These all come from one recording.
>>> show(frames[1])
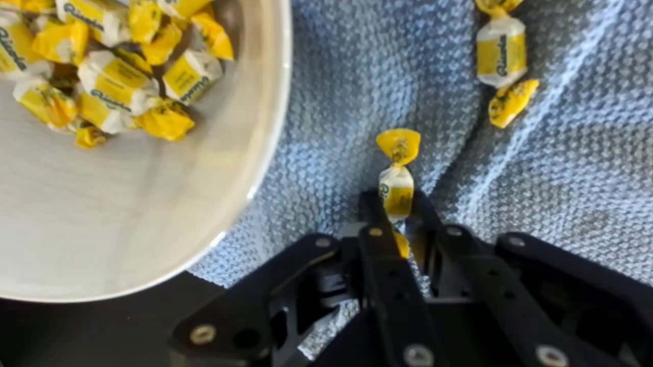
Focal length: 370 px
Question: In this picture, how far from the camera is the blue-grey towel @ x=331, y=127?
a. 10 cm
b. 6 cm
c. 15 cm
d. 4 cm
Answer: c

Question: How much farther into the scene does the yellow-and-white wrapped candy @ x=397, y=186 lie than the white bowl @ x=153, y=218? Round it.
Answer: 2 cm

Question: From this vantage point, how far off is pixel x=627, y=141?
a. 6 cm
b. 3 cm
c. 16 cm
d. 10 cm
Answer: c

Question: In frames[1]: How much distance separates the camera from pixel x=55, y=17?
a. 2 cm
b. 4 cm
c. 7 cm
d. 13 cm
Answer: d

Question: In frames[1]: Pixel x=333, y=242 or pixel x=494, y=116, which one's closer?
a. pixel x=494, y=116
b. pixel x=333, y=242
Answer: b

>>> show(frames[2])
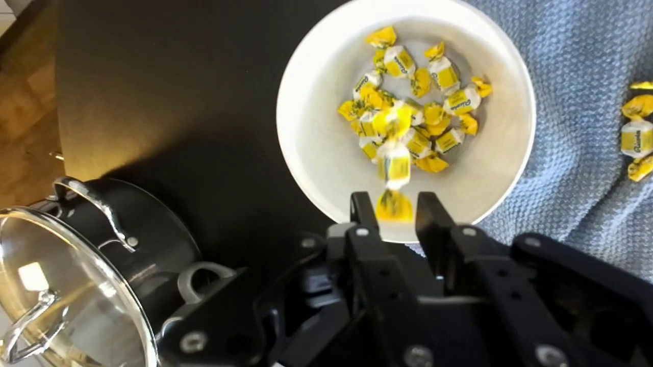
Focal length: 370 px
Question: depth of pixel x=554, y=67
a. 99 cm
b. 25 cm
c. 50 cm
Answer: b

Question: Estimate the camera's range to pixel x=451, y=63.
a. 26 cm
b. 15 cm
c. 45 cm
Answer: a

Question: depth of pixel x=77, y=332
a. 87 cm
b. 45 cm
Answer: b

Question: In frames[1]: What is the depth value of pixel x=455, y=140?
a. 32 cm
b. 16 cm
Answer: b

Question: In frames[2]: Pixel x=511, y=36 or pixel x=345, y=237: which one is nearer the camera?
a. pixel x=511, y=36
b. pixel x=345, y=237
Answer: b

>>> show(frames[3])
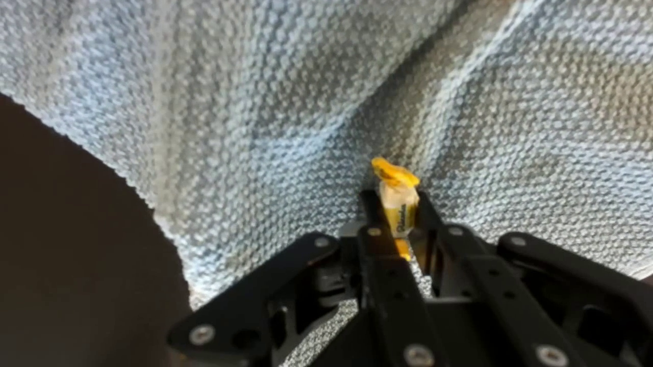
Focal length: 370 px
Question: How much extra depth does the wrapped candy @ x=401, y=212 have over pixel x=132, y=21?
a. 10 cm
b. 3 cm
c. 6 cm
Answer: b

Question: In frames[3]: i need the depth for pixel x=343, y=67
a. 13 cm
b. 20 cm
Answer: a

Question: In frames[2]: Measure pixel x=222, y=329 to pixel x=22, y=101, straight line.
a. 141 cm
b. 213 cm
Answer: b

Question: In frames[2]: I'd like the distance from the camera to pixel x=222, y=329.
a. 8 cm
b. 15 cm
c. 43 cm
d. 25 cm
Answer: a

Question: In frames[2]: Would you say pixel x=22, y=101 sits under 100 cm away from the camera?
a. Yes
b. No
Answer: b

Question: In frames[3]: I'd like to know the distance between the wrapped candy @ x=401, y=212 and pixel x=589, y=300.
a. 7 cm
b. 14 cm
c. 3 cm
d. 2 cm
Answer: a

